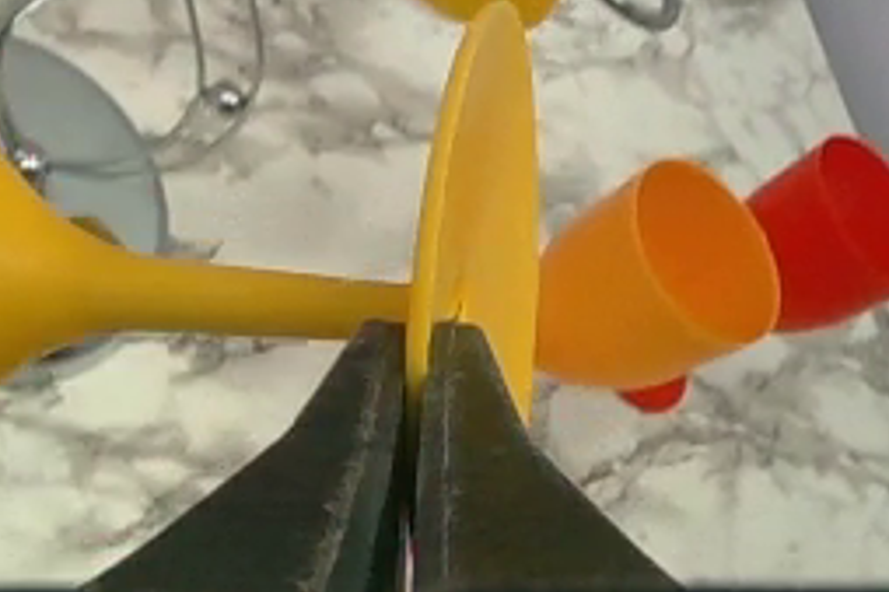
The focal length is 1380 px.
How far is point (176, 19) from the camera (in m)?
0.65
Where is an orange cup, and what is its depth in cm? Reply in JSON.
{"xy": [642, 299], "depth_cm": 52.4}
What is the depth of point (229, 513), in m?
0.09
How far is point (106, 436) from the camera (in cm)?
52.6
